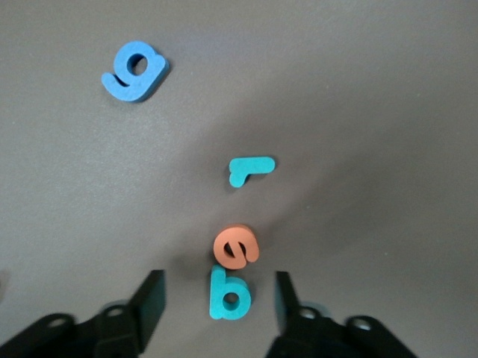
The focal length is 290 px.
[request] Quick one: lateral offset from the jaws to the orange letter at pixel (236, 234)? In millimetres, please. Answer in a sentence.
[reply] My estimate is 8 mm right.
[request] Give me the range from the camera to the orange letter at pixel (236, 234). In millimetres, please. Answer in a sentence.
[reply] I'd say 166 mm.
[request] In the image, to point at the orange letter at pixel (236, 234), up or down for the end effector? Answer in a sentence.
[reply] Shift up.
